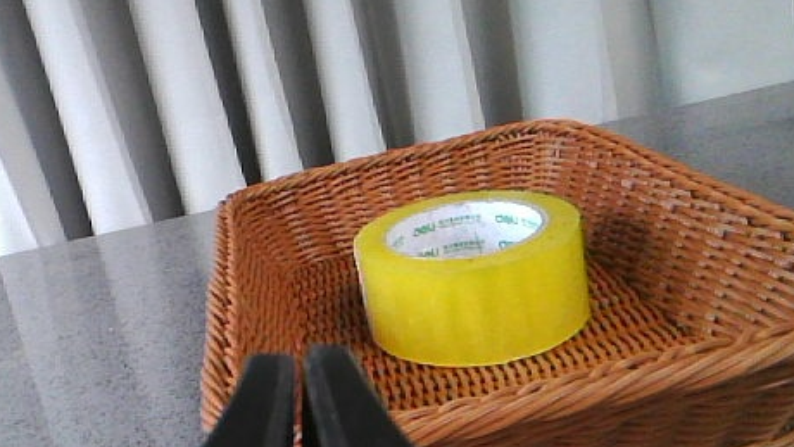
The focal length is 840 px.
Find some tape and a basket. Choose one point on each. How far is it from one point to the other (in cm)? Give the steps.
Tape: at (472, 278), depth ≈ 37.7 cm
Basket: at (658, 387), depth ≈ 25.6 cm
Difference across the image ≈ 3.9 cm
Depth difference = 37.7 - 25.6 = 12.1 cm
Straight-line distance = √(difference across the image² + depth difference²) = √(3.9² + 12.1²) = 12.7 cm
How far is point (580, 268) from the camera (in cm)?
40.5
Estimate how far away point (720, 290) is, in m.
0.37
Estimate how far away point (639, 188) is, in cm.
45.3
